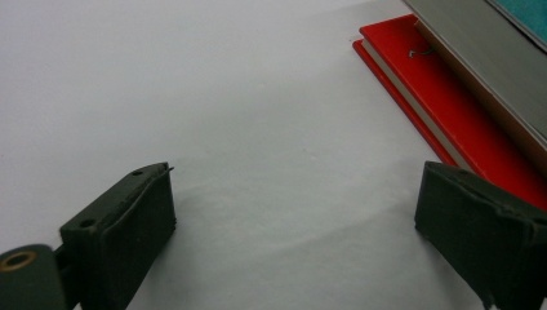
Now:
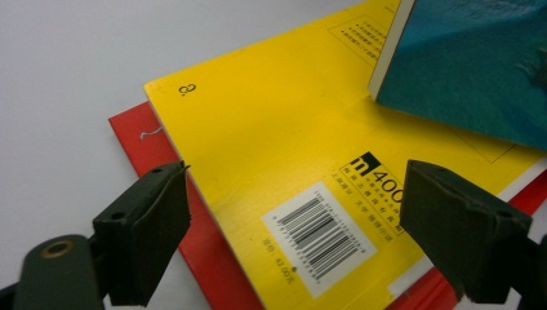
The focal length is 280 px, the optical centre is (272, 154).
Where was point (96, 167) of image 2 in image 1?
[338, 83]
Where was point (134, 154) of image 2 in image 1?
[405, 74]
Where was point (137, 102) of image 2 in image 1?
[369, 20]
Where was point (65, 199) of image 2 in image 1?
[310, 111]
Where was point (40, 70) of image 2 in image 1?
out of view
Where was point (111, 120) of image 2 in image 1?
[366, 29]
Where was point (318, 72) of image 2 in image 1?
out of view
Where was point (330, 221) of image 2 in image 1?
out of view
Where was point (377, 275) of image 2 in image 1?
out of view
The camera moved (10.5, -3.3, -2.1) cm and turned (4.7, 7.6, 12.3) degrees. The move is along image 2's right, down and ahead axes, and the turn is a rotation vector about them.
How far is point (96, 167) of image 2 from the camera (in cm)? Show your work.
Match in image 1: (338, 83)
Lens distortion: small
Without the rotation = (338, 83) rotated by (-4.7, -7.6, -12.3) degrees = (286, 100)
Parallax in x = 286 - 96 = 190 px
Pixels from centre = 286 - 272 = 14 px
Depth = (focal length · move right - pixels from centre · move ahead) / parallax = (280 · 10.5 - 14 · (-2.1)) / 190 = (2940 - (-29.4)) / 190 = 2969.4 / 190 = 15.6 cm
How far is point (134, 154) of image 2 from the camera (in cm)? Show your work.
Match in image 1: (405, 74)
Lens distortion: small
Without the rotation = (405, 74) rotated by (-4.7, -7.6, -12.3) degrees = (344, 81)
Parallax in x = 344 - 134 = 210 px
Pixels from centre = 344 - 272 = 72 px
Depth = (focal length · move right - pixels from centre · move ahead) / parallax = (280 · 10.5 - 72 · (-2.1)) / 210 = (2940 - (-151.2)) / 210 = 3091.2 / 210 = 14.7 cm
